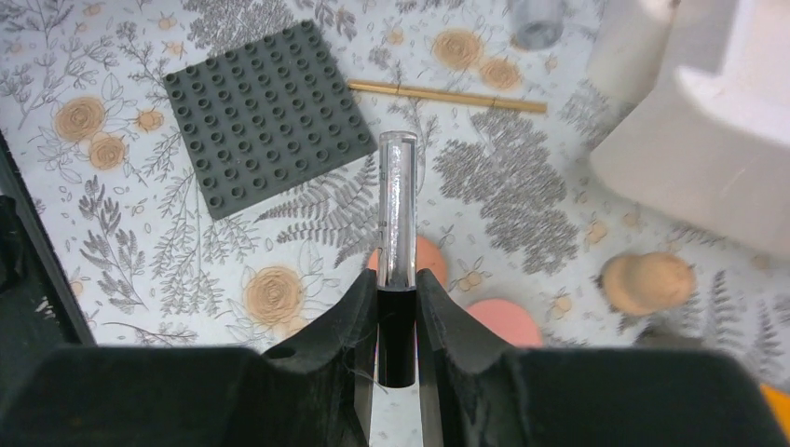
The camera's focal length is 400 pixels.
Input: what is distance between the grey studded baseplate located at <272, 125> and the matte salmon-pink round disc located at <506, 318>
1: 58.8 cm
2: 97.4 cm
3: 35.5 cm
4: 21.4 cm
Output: 4
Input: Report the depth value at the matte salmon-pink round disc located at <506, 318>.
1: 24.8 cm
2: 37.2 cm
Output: 1
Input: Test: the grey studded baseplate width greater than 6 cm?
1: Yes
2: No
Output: 1
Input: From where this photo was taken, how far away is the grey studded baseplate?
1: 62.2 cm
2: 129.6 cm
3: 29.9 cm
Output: 3
